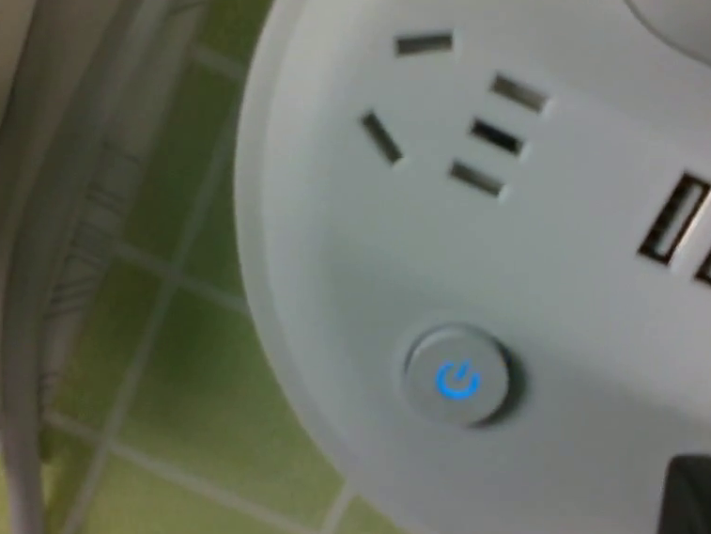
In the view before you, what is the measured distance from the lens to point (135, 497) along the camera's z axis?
17.5cm

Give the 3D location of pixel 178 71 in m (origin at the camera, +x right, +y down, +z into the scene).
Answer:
(-0.030, -0.033, 0.150)

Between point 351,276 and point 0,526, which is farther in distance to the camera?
point 0,526

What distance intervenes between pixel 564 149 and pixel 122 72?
0.078m

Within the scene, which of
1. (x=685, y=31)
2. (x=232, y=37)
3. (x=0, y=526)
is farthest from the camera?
(x=0, y=526)

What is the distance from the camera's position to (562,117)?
112 millimetres

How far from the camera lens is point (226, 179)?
15.4 centimetres

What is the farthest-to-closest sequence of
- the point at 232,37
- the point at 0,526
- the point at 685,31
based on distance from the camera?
the point at 0,526, the point at 232,37, the point at 685,31

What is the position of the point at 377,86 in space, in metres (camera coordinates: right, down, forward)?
(0.003, -0.024, 0.115)

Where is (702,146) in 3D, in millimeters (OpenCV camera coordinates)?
(46, -16, 111)

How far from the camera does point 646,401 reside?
0.121 m

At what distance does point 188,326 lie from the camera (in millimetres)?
163

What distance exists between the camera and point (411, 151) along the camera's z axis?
0.384ft

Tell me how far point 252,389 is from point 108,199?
0.143 feet

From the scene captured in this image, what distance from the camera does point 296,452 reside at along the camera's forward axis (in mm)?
167

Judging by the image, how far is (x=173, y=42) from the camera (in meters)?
0.148

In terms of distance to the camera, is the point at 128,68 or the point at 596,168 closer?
the point at 596,168

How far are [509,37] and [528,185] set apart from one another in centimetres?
2.0

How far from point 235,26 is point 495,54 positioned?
54 millimetres

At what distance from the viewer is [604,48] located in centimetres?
10.9

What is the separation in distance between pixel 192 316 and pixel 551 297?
2.86 inches

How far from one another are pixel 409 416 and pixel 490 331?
0.018m

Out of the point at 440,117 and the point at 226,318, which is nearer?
the point at 440,117
